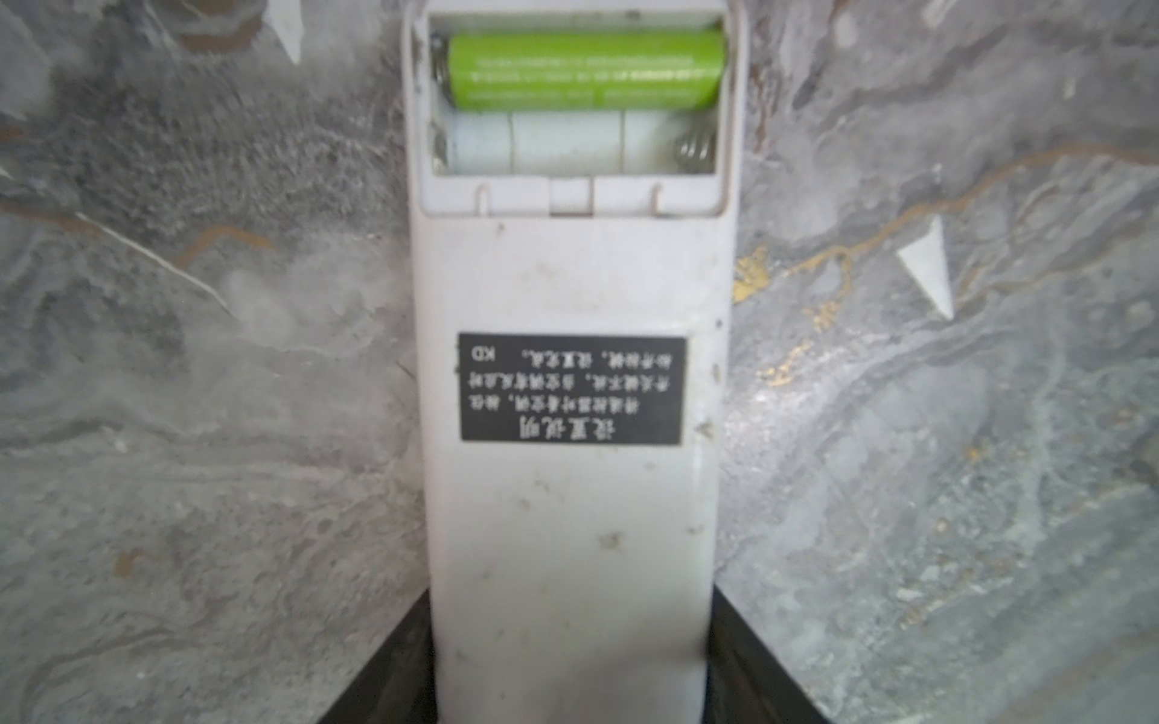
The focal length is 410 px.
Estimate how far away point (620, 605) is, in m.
0.073
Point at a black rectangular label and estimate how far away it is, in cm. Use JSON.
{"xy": [577, 390], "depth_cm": 6.7}
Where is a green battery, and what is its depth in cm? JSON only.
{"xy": [509, 71], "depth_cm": 6.3}
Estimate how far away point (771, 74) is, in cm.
7.6
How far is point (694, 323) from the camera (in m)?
0.065
